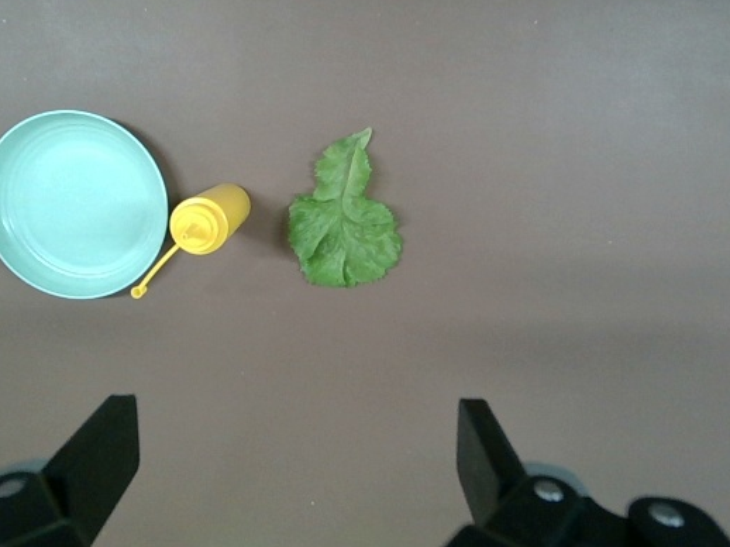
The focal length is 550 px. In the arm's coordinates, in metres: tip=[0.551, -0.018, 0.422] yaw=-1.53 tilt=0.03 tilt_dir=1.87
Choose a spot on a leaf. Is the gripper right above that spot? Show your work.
Leaf: at (343, 234)
Going straight down, the gripper lands at: (336, 221)
Error right in the image ≈ 0.007 m
Error up in the image ≈ -0.015 m
Image right, in the arm's axes = (cos(yaw), sin(yaw)) = (cos(-1.53), sin(-1.53)) = (0.041, -0.999)
Image up, in the arm's axes = (-sin(yaw), cos(yaw)) = (0.999, 0.041)
Move = error right × image right + error up × image up = 0.007 × (0.041, -0.999) + (-0.015) × (0.999, 0.041) = (-0.015, -0.008) m
Target = tip + move = (0.551, -0.018) + (-0.015, -0.008) = (0.536, -0.026) m
Length of the move = √((-0.015)² + (-0.008)²) = 0.017 m
Lined up (within 0.02 m)? 0.017 < 0.02, so yes
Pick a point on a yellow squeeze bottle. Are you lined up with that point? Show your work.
Yellow squeeze bottle: at (209, 217)
Going straight down, the gripper lands at: (336, 221)
Error right in the image ≈ -0.097 m
Error up in the image ≈ 0.023 m
Image right, in the arm's axes = (cos(yaw), sin(yaw)) = (cos(-1.53), sin(-1.53)) = (0.041, -0.999)
Image up, in the arm's axes = (-sin(yaw), cos(yaw)) = (0.999, 0.041)
Move = error right × image right + error up × image up = -0.097 × (0.041, -0.999) + 0.023 × (0.999, 0.041) = (0.019, 0.098) m
Target = tip + move = (0.551, -0.018) + (0.019, 0.098) = (0.570, 0.080) m
Length of the move = √(0.019² + 0.098²) = 0.100 m
Lined up (within 0.02 m)? 0.100 ≥ 0.02, so no
